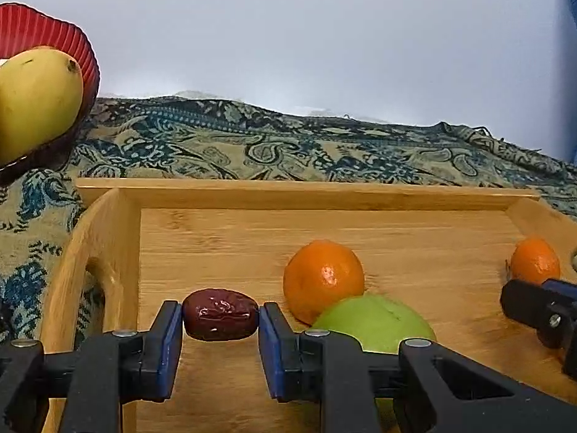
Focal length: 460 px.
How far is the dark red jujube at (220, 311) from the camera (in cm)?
16.5
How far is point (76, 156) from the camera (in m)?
0.364
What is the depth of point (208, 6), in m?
0.544
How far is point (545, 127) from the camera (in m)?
0.648
